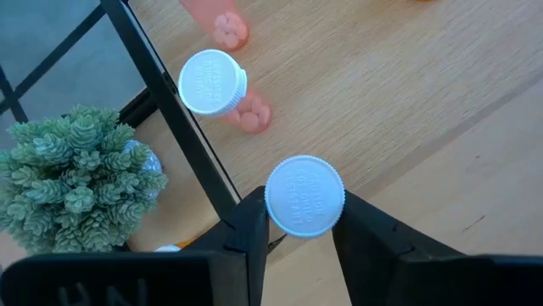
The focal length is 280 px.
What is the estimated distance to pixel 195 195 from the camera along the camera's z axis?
333mm

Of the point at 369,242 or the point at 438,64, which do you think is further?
the point at 438,64

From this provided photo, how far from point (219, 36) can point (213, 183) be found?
0.094 m

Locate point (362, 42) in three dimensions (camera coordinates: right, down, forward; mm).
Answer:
(52, -65, 158)

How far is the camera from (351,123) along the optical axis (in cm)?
15.5

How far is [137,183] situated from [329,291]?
22.0 centimetres

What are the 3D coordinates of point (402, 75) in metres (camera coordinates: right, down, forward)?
(0.071, -0.045, 0.151)

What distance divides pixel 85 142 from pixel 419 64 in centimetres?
25.8

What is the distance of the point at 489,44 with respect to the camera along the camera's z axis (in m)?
0.142

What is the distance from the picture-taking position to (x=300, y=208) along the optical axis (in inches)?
3.53

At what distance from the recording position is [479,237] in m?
0.259

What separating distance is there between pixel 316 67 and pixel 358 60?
2.4 centimetres

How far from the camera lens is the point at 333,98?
159mm

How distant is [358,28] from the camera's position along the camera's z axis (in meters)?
0.159

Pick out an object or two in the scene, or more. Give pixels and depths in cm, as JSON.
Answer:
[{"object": "pink bottle", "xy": [215, 82], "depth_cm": 11.1}, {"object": "spiky green plant", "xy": [76, 173], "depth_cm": 23.3}, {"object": "white-capped bottle", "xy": [305, 195], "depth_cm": 9.0}]

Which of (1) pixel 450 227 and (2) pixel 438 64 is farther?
(1) pixel 450 227

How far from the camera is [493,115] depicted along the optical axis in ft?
0.871

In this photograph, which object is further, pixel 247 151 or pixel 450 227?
pixel 450 227
